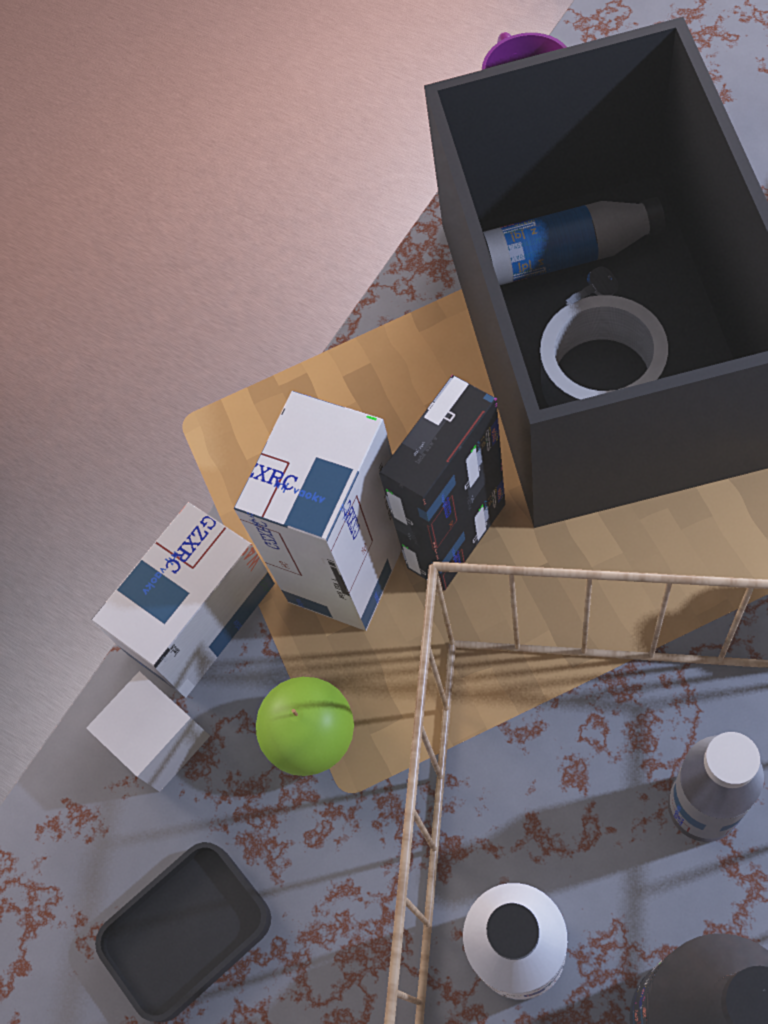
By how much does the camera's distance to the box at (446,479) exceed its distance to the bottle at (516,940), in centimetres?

10.7

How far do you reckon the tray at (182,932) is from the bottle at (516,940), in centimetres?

27.2

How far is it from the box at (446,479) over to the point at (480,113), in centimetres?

32.4

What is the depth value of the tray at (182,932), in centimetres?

84.0

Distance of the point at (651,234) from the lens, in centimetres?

100.2

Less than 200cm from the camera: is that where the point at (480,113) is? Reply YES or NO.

YES.

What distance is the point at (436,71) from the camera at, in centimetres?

236.1

